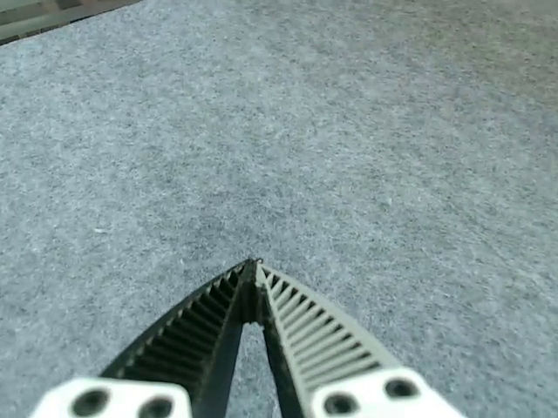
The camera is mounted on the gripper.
From the camera's viewpoint, the closer of the spot at pixel (x=343, y=125) and the spot at pixel (x=432, y=56) is the spot at pixel (x=343, y=125).
From the lens, the spot at pixel (x=241, y=269) is about 13 centimetres away.
The spot at pixel (x=268, y=124) has a depth from the camera of 27 centimetres.
